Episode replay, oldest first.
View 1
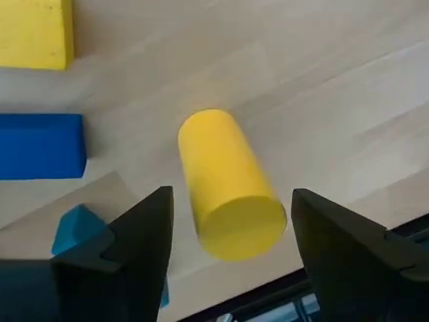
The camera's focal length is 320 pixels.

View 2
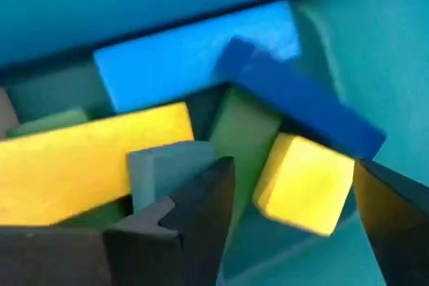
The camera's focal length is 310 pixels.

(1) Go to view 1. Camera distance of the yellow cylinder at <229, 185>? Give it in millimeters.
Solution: About 97 mm.
